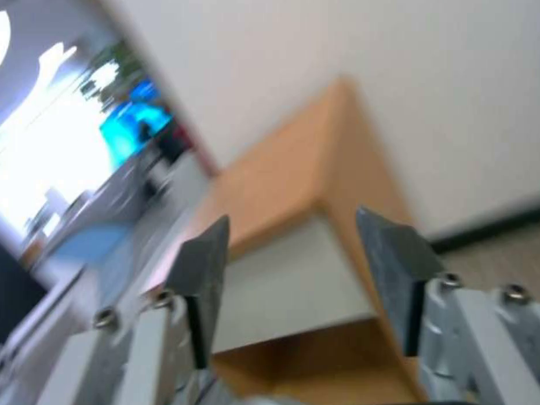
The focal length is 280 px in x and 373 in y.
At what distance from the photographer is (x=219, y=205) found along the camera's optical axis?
1.910 ft

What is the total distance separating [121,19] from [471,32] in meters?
0.793

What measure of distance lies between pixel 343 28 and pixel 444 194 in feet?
1.273

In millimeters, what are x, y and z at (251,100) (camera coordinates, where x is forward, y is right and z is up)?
(717, -47, 194)

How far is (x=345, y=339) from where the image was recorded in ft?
2.215

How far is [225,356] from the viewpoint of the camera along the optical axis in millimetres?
606

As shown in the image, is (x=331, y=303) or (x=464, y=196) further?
(x=464, y=196)

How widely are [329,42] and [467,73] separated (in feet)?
0.903

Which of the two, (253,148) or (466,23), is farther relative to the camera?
(253,148)

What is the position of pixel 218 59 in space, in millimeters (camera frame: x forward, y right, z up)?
(695, -125, 264)

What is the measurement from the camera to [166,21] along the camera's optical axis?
2.286 feet

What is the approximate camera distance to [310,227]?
0.357 metres

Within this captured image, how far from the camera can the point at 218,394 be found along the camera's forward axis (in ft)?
3.046

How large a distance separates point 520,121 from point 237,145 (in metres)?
0.640

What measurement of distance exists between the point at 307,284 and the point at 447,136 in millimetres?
437

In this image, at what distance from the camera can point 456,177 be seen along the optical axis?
0.649m

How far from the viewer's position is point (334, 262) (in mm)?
378

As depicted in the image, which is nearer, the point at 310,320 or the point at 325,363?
the point at 310,320

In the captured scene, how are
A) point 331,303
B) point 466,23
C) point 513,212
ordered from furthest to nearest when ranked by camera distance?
point 513,212
point 466,23
point 331,303

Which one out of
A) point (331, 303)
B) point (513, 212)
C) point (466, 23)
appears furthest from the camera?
point (513, 212)

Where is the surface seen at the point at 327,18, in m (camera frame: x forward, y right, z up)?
(0.578, 0.118, 0.284)

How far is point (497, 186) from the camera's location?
63.1cm

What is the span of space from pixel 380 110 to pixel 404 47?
0.351 feet
